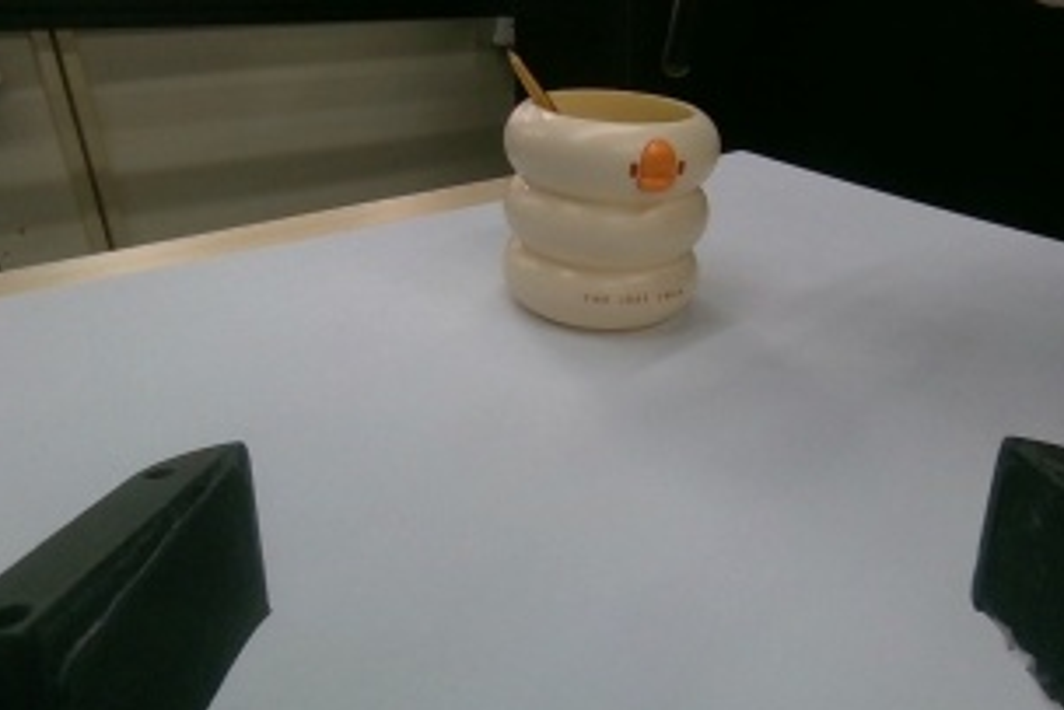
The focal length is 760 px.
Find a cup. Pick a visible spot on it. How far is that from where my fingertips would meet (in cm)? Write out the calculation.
Where the fingertips would meet: pixel (607, 471), depth ≈ 11.4 cm
Cup: pixel (610, 155), depth ≈ 32.8 cm
Forward = object depth - fingertip depth = 32.8 - 11.4 = 21.4 cm
Right of the fingertips ≈ 2.0 cm
Down from the fingertips ≈ -12.2 cm
Distance = sqrt(forward^2 + right^2 + down^2) = sqrt(21.4^2 + 2.0^2 + (-12.2)^2) = 24.7 cm
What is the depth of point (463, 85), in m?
1.773
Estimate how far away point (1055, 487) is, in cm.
7.2
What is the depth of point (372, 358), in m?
0.347
